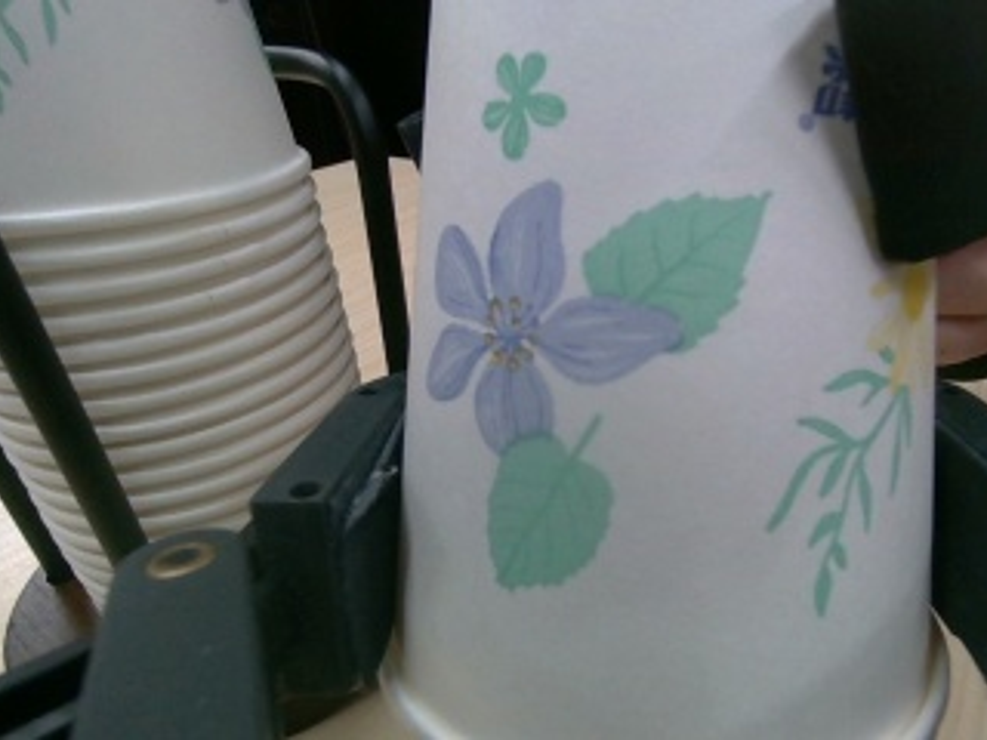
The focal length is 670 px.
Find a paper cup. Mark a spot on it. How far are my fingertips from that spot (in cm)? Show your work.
Where the fingertips would meet: at (640, 414), depth ≈ 11.4 cm
Paper cup: at (667, 501), depth ≈ 5.2 cm
Ahead = object depth - fingertip depth = 5.2 - 11.4 = -6.2 cm
Right of the fingertips ≈ -0.3 cm
Down from the fingertips ≈ 0.3 cm
Straight-line distance = sqrt(ahead^2 + right^2 + down^2) = sqrt((-6.2)^2 + (-0.3)^2 + 0.3^2) = 6.2 cm
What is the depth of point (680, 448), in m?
0.05
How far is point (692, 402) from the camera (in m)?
0.05
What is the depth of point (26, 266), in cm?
10.3
